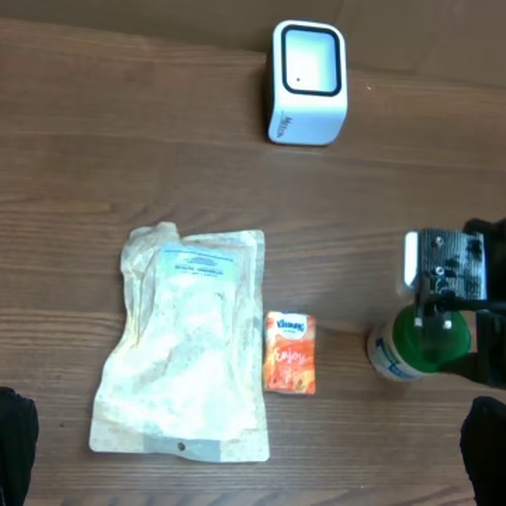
Which side of the packet at (x=288, y=371), right or left in the image, would need padding to protect it from a sideways knock against the pale pouch at (x=179, y=405)?
1) left 2) right
=> 1) left
Tallying items from right to left across the image, does the pale pouch at (x=179, y=405) get tallied before the packet at (x=288, y=371)?
1) yes 2) no
=> 2) no
